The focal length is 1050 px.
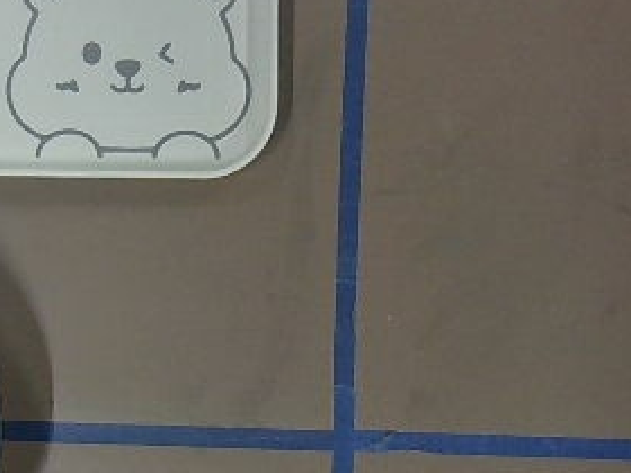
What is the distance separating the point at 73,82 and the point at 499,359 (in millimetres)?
242

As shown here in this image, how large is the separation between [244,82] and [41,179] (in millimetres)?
107

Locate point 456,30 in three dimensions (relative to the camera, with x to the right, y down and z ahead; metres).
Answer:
(0.066, -0.096, 0.511)

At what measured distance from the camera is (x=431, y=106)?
1.669 ft

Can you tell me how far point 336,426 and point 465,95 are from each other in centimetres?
16.8

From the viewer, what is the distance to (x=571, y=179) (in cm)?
50.9

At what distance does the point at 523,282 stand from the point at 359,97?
0.117 meters

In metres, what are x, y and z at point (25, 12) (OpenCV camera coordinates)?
(-0.137, -0.106, 0.503)

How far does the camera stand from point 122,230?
0.501 metres

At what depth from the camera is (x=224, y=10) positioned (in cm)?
50.6

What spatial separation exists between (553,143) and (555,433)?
0.138m

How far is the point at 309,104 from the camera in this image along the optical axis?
50.7 centimetres

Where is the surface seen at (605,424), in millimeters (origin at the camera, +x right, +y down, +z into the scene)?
(138, 90, 503)

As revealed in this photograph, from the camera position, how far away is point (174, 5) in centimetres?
50.6

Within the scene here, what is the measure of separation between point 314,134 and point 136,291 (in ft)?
0.372

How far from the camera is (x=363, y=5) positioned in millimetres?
510

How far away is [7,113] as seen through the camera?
0.500 metres

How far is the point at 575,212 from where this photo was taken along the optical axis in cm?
50.8
